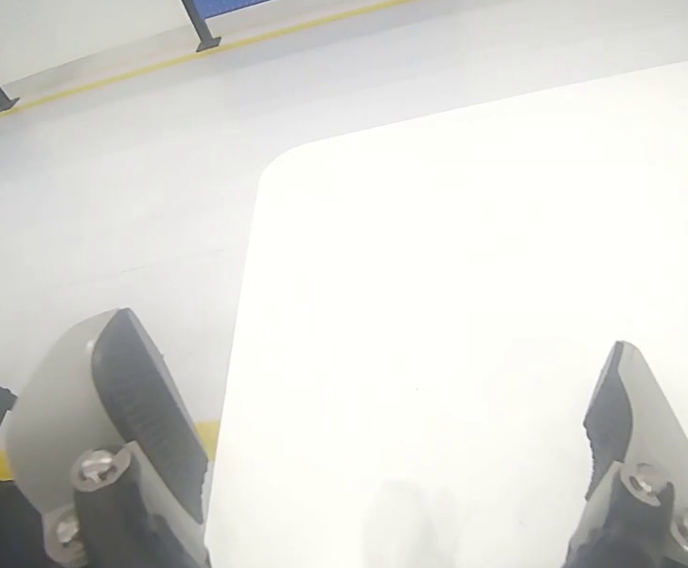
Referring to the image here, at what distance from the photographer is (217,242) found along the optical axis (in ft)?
5.384

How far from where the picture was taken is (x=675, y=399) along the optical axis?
220 mm

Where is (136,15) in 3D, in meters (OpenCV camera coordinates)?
(-1.188, -1.537, 2.781)

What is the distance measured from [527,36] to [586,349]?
7.281 ft

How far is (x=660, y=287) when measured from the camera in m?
0.267

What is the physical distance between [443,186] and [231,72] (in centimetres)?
251.5

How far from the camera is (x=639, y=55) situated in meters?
1.724

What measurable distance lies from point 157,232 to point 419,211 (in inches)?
62.79

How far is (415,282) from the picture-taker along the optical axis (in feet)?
1.081

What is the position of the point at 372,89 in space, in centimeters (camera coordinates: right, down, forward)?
(12.8, -85.7, 206.9)

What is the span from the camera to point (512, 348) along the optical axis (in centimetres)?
27.1

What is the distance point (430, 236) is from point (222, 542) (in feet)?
0.828

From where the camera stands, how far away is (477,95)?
1827 millimetres

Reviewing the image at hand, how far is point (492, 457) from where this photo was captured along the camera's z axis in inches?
9.09

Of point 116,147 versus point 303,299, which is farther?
point 116,147

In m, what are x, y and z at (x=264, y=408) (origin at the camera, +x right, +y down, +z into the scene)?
(-0.052, 0.081, 0.296)

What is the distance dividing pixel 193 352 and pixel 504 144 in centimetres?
114.9

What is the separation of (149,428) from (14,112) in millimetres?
3725

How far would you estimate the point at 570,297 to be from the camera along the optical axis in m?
0.283

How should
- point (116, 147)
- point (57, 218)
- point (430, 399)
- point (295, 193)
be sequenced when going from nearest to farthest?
point (430, 399) < point (295, 193) < point (57, 218) < point (116, 147)

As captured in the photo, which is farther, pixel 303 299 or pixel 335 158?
pixel 335 158

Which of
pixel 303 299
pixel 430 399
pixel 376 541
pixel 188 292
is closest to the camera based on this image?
pixel 376 541

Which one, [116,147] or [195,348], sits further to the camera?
[116,147]
